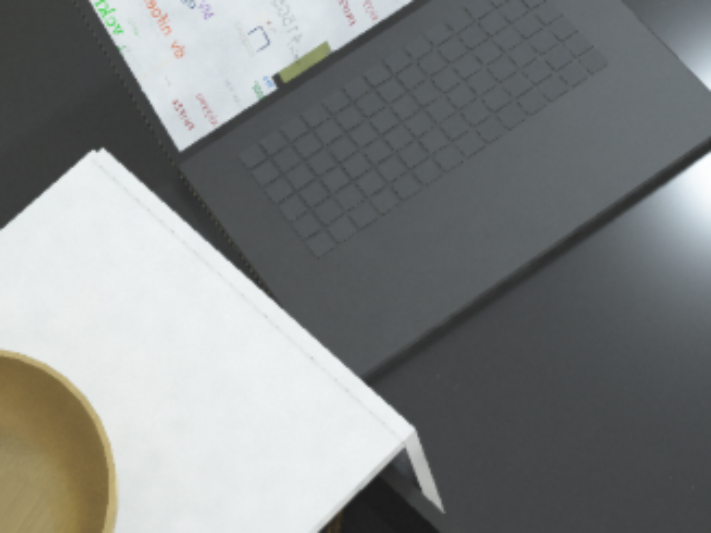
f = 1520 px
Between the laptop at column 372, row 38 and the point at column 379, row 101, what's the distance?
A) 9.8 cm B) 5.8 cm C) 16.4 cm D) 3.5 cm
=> B
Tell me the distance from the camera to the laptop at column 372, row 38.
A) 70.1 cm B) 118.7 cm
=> B
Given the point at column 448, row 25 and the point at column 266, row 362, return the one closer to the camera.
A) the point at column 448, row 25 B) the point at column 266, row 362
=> B
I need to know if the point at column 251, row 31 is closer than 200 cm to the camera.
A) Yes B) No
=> A
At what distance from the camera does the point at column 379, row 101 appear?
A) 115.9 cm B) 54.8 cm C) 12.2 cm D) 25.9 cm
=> A
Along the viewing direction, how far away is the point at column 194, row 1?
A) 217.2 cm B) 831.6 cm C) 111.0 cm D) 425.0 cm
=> C
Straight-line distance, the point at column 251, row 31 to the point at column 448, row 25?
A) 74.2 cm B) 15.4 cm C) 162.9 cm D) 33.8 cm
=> B
